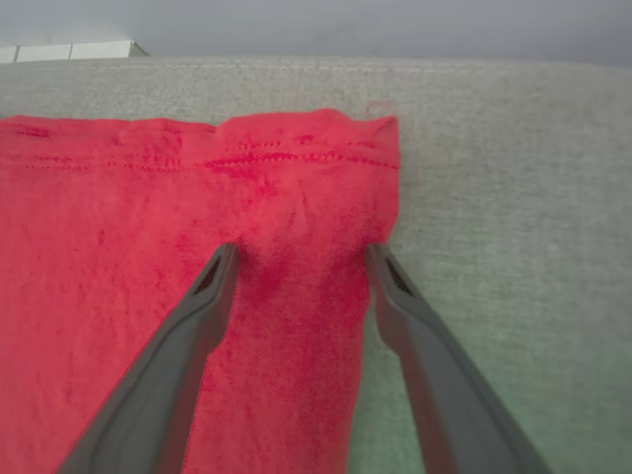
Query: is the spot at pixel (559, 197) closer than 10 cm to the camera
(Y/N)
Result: N
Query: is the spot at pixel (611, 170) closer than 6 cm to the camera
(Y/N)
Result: N
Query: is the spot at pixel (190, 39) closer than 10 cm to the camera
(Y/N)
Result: N
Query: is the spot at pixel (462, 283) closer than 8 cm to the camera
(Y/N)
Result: N
